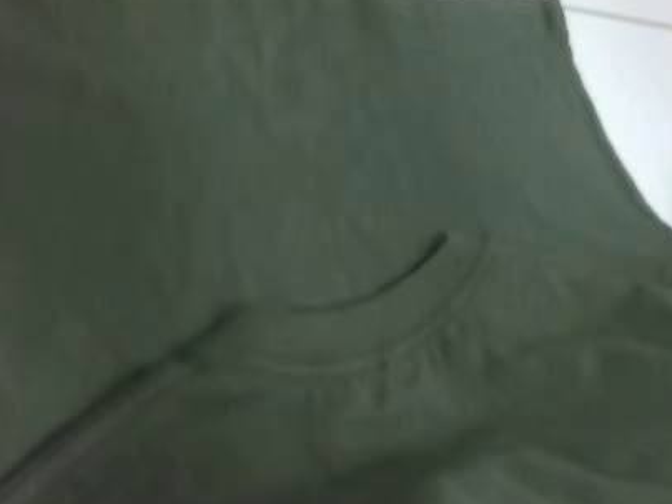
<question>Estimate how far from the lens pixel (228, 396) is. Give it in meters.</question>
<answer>0.354</answer>
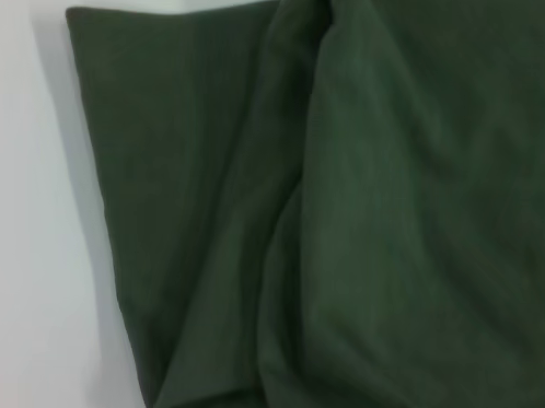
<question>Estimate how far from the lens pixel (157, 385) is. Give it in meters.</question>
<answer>0.214</answer>
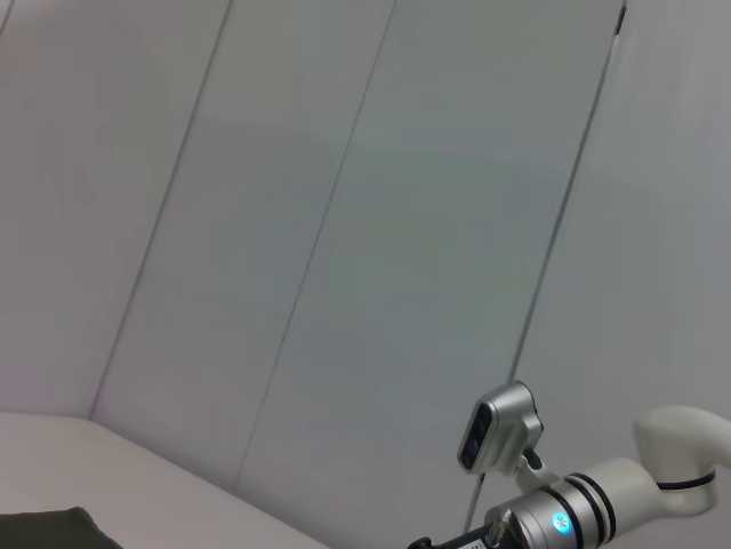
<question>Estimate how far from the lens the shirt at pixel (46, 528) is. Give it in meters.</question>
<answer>0.683</answer>
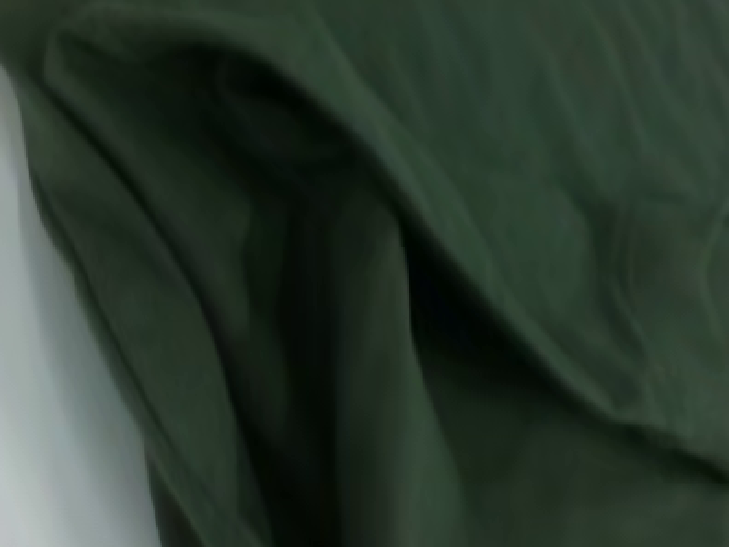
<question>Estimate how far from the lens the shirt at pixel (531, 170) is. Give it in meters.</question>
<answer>0.316</answer>
